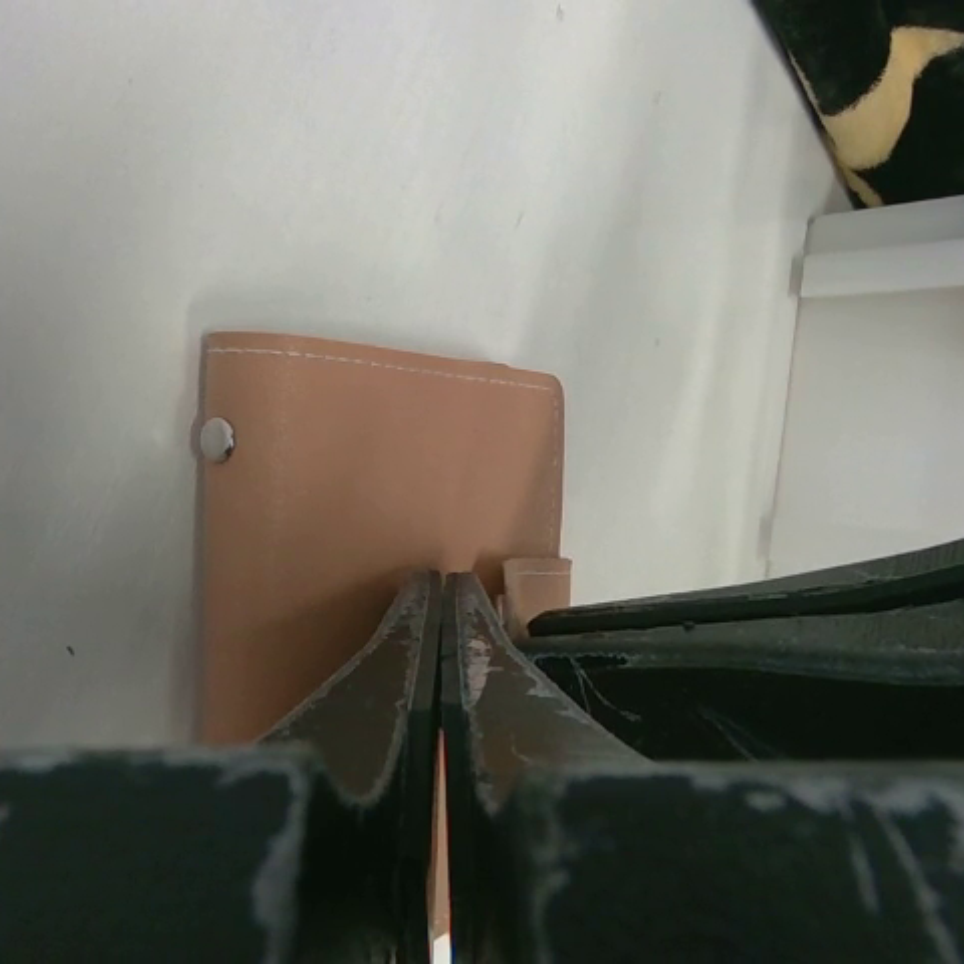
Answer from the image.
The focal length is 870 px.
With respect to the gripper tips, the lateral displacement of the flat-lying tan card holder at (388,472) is 0.3 in to the left.
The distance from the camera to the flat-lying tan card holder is 5.6 in.
